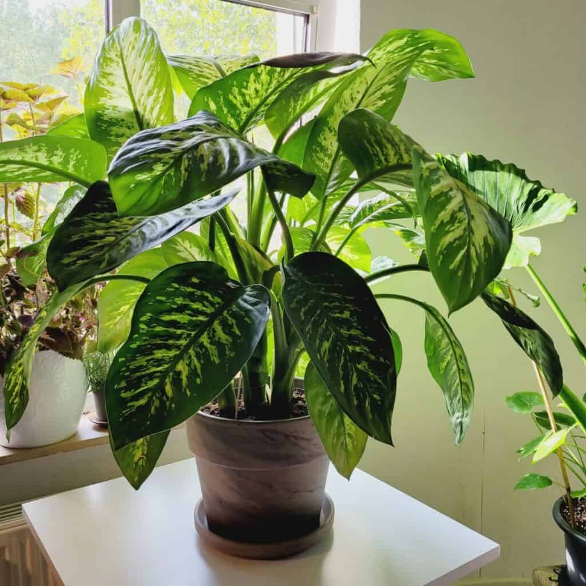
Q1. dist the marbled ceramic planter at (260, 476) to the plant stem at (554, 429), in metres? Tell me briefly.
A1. They're about 0.7 metres apart.

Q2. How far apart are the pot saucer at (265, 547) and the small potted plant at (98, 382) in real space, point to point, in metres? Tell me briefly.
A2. My estimate is 0.6 metres.

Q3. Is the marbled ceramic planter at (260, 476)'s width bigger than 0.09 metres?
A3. Yes

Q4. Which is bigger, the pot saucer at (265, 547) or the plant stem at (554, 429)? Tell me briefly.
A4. That would be the plant stem.

